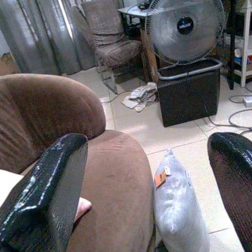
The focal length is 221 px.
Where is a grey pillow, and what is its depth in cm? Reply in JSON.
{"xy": [179, 208], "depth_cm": 55.0}
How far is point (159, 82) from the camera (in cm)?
133.9
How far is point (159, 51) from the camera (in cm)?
131.6
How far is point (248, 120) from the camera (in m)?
1.319
